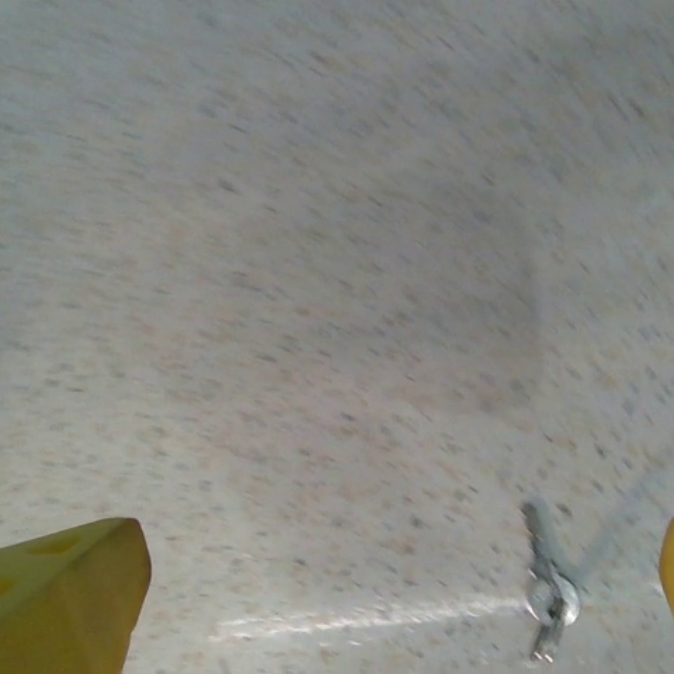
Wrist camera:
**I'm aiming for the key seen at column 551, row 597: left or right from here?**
right

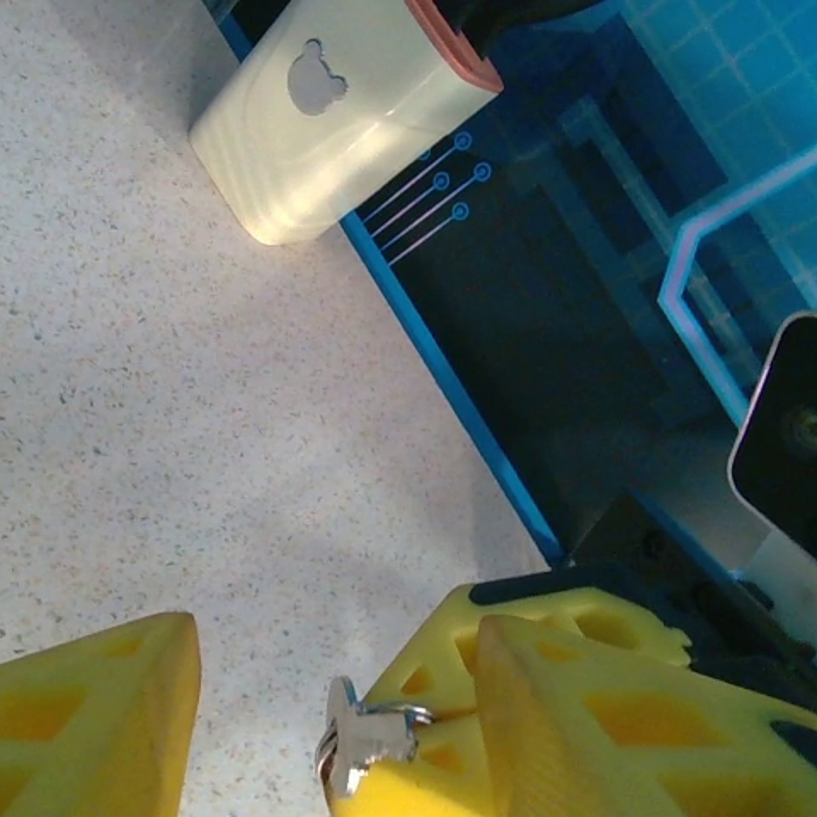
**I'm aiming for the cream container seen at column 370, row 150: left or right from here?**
right

